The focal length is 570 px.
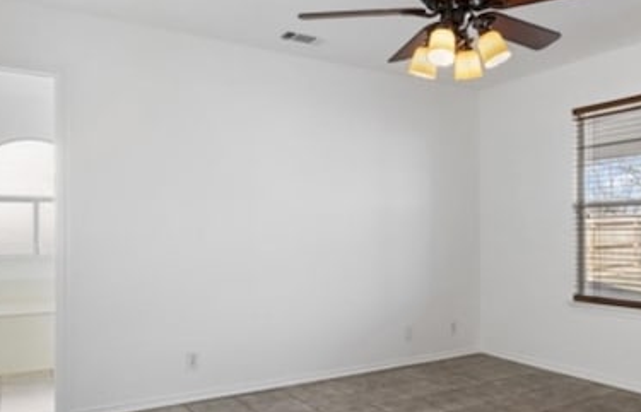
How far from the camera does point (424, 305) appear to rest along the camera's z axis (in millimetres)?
5183

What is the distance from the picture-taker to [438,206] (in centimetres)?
533

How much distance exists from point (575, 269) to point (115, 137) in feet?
12.0

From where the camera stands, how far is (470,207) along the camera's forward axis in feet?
18.0

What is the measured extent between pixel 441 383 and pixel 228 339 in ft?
5.58

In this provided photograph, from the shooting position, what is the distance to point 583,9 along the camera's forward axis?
11.6 feet

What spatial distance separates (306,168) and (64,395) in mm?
2327

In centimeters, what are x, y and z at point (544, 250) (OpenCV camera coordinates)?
(196, 39, 484)

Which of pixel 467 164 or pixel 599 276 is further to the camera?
pixel 467 164

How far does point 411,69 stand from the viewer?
287 centimetres

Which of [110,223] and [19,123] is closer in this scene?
[110,223]

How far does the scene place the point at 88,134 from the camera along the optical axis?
12.8 feet

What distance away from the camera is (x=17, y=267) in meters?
5.84

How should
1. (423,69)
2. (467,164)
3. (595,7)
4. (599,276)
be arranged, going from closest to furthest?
(423,69)
(595,7)
(599,276)
(467,164)

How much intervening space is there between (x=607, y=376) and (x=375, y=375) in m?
1.85

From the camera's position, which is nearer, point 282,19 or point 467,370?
point 282,19

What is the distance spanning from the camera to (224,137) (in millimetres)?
4337

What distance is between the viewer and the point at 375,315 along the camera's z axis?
491cm

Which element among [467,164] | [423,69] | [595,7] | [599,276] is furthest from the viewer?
[467,164]

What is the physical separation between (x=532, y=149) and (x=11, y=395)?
4.63 metres

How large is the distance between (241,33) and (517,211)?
9.27 feet

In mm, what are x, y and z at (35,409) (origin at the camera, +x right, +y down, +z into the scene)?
(-1933, 1395, 4027)

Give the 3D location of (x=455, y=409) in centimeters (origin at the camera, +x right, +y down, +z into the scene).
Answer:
(92, 139, 377)
